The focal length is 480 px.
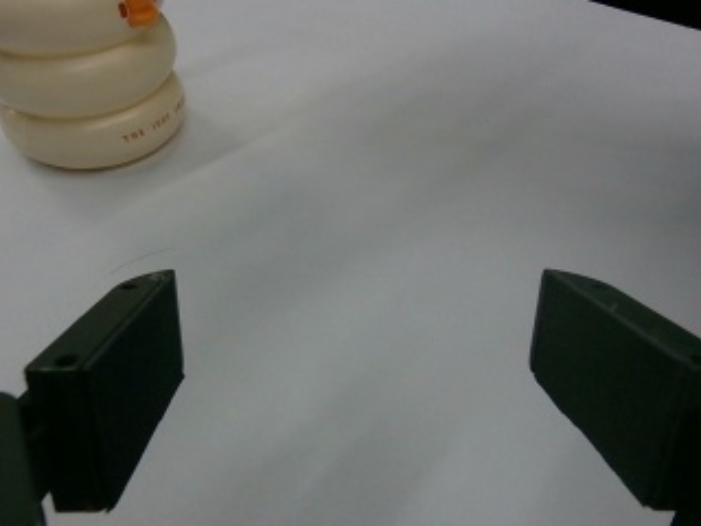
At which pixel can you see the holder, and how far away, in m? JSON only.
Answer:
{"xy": [75, 93], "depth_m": 0.221}

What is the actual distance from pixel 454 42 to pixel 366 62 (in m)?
0.091

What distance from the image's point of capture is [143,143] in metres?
0.255

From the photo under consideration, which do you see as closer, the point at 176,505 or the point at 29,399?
the point at 29,399

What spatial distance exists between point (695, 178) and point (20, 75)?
0.381 metres

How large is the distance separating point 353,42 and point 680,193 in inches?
10.33

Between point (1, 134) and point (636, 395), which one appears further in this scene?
point (1, 134)

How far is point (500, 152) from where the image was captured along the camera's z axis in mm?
308

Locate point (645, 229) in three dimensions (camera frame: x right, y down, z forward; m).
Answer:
(0.161, -0.019, 0.270)

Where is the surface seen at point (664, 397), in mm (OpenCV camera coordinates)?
(46, 20, 73)

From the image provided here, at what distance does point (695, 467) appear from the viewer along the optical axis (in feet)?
0.238

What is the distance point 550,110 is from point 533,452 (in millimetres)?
259

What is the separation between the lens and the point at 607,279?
24.2cm

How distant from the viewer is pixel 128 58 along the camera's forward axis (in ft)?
0.739

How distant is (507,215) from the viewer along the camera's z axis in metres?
0.267

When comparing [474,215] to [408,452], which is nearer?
[408,452]

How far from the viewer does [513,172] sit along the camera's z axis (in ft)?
0.971

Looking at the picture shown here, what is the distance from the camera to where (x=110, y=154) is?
9.77 inches
